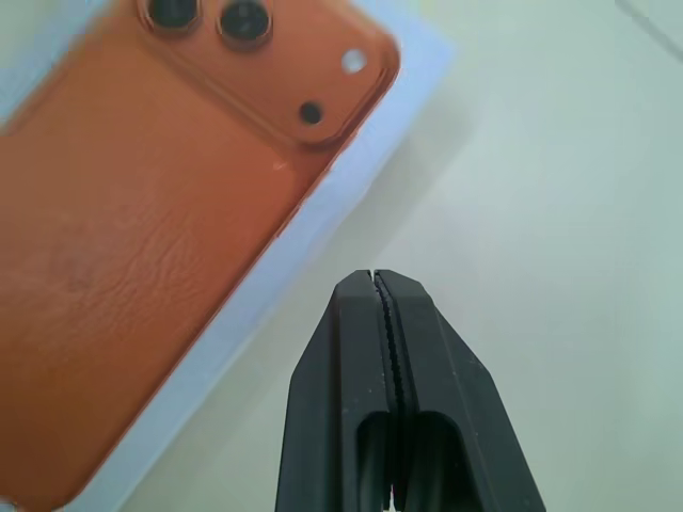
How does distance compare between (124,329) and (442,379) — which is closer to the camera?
(442,379)

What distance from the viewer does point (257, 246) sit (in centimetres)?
11.7

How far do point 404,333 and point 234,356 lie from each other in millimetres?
61

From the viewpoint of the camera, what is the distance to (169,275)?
0.372 feet

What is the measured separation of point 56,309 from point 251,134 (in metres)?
0.070

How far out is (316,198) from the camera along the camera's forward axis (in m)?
0.122

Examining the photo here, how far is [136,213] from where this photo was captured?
115mm

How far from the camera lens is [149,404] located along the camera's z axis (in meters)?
0.108

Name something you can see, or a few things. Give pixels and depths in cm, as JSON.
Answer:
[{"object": "lid", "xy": [161, 236], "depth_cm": 11.5}]

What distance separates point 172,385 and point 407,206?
3.78 inches

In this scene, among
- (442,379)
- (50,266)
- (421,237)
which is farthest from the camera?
(421,237)

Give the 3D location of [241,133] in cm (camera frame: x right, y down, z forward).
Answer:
(-2.7, -3.5, 12.1)

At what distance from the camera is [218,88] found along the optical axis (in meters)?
0.121

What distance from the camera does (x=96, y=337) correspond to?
0.109 metres

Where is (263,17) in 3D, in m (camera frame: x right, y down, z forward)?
(-0.021, -0.069, 0.121)

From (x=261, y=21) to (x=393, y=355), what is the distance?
0.104 m

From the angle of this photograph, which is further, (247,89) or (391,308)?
(247,89)

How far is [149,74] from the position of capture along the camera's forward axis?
0.392 feet
